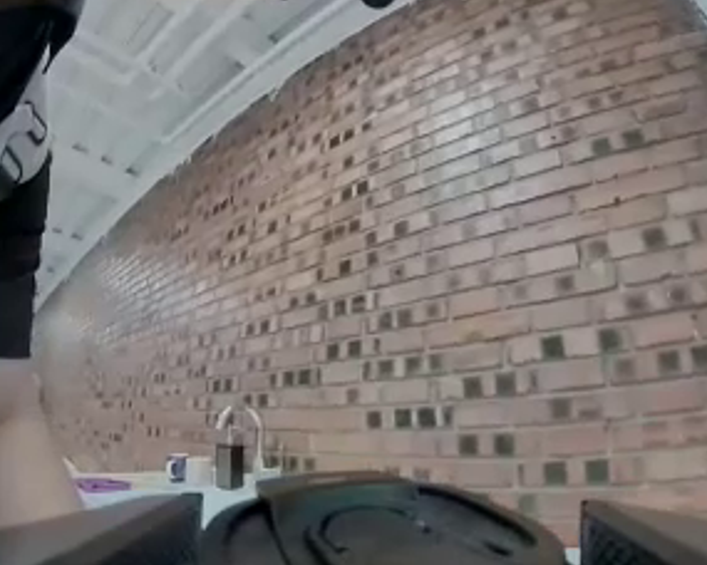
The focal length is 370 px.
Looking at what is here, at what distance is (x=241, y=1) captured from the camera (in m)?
1.416

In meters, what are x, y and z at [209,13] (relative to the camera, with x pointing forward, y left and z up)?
(1.504, 0.660, 1.218)

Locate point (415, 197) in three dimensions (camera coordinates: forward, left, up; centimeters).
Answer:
(96.7, -15.8, 22.4)

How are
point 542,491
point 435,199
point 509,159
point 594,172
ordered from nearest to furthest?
1. point 542,491
2. point 594,172
3. point 509,159
4. point 435,199

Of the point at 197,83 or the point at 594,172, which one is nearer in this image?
the point at 594,172

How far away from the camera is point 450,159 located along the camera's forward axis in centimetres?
93.2

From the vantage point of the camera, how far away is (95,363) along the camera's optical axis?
227.8 centimetres

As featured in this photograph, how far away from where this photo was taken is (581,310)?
0.638 m

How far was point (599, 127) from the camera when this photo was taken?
2.328ft

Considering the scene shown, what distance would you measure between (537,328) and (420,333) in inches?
10.37

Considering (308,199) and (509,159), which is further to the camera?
(308,199)

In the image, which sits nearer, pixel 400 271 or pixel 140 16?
pixel 400 271

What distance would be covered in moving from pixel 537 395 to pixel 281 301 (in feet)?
2.625

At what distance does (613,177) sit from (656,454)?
1.789 feet

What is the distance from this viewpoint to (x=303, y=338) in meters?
1.071

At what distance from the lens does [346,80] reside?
1331 millimetres

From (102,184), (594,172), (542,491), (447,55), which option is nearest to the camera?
(542,491)

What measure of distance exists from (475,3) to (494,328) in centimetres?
106.3

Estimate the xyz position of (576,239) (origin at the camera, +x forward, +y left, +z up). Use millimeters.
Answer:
(682, -444, 96)

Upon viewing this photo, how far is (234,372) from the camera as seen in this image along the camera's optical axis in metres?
1.234

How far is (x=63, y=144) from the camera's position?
2506 mm

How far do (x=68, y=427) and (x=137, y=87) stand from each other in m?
2.483

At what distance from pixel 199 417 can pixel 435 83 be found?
1.379m
